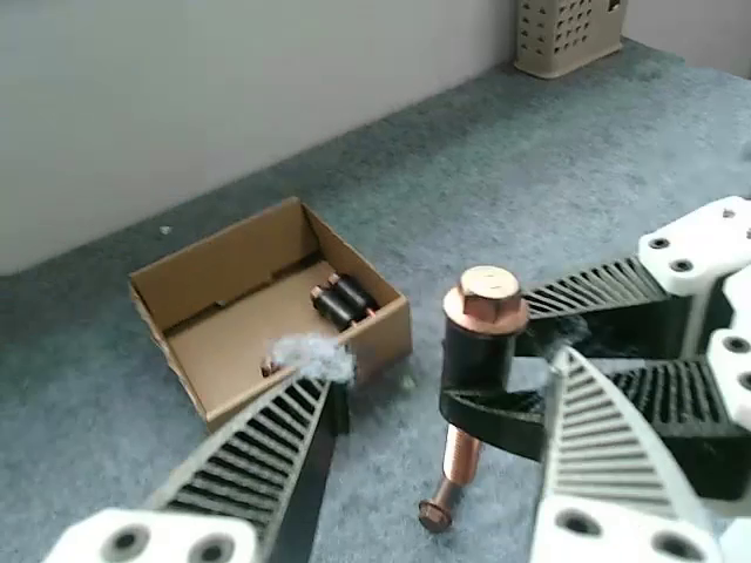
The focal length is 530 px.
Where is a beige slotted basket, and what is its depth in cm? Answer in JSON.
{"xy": [569, 29], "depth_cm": 63.7}
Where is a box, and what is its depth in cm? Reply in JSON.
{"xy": [388, 324], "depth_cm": 36.1}
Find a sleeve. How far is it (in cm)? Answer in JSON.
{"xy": [479, 357], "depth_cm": 13.6}
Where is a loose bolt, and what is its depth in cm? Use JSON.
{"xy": [433, 514], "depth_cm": 29.6}
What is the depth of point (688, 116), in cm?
58.5
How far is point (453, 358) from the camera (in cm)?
14.0
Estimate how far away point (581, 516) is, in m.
0.074
